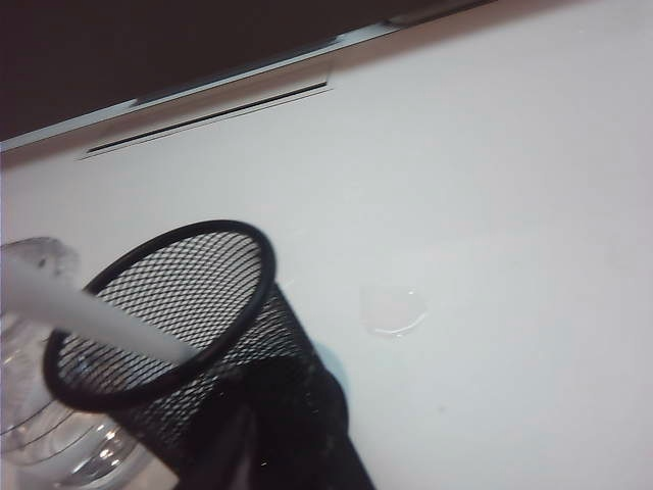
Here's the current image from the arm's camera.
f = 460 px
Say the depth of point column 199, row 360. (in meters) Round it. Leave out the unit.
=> 0.14
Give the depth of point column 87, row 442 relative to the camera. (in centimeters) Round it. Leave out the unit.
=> 21
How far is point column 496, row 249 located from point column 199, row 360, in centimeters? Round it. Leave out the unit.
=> 19
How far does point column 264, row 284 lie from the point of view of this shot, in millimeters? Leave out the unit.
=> 156
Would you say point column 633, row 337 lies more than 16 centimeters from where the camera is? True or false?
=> true
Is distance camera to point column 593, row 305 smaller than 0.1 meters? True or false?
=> false
